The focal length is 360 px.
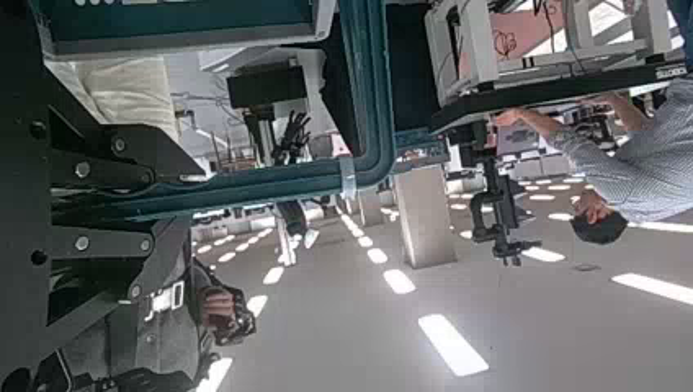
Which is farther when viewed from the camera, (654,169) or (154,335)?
(654,169)

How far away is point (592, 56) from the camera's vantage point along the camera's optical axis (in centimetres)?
170.1

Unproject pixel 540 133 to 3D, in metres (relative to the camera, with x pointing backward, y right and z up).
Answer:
(-1.529, 0.829, 0.291)

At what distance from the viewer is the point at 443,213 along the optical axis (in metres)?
6.289

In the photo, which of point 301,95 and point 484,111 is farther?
point 301,95

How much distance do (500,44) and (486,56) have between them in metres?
0.740

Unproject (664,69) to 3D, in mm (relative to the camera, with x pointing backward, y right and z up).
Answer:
(-1684, 1508, 626)

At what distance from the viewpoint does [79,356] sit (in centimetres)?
73.7

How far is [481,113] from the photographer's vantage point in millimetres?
1687

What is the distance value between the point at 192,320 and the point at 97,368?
23.6cm

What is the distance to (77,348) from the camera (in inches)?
29.06

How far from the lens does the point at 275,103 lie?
263.7cm

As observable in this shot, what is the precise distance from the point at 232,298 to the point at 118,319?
298 mm

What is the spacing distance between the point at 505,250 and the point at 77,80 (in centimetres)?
201.2

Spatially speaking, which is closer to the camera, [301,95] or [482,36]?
[482,36]

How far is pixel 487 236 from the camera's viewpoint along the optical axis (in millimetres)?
2036

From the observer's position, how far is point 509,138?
76.27 inches

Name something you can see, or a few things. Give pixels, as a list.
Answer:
- teal handle bar [278,185]
